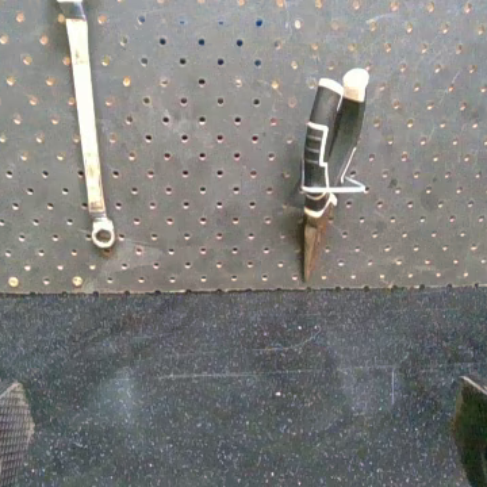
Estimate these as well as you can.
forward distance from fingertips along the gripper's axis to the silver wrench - 23.8 cm
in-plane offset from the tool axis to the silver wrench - left by 11.8 cm; up by 0.3 cm
